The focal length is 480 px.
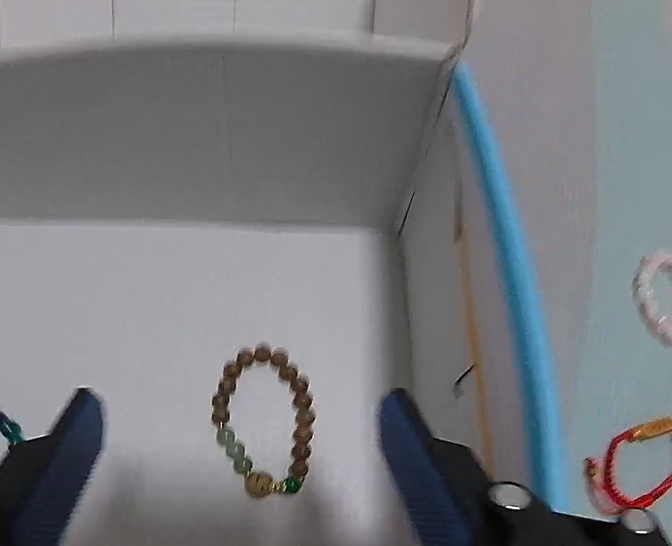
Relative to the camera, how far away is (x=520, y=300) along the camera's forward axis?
0.405 feet

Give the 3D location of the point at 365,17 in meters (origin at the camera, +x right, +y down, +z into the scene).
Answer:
(0.032, -0.213, 0.364)

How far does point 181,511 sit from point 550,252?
0.253 m

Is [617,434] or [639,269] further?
[639,269]

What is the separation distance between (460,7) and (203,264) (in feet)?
0.585

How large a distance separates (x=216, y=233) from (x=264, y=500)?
5.61 inches

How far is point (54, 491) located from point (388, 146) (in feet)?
0.622

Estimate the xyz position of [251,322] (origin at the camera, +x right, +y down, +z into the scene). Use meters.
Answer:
(-0.041, 0.025, 0.233)

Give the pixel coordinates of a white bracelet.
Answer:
[668, 298]

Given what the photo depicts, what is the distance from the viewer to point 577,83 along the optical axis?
0.424 metres

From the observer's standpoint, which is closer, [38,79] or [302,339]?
[38,79]

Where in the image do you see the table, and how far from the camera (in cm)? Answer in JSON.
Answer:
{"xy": [625, 144], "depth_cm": 37.5}

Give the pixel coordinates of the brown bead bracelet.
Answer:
(267,419)

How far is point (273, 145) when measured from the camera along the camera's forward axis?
0.211 m

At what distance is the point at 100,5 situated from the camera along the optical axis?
331 millimetres

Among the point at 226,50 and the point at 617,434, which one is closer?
the point at 226,50

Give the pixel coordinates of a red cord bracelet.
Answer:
(636,464)

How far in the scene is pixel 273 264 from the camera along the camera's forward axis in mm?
252

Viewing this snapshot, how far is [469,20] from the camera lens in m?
0.168

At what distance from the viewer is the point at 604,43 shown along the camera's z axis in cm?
50.0

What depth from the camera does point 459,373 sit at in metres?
0.163
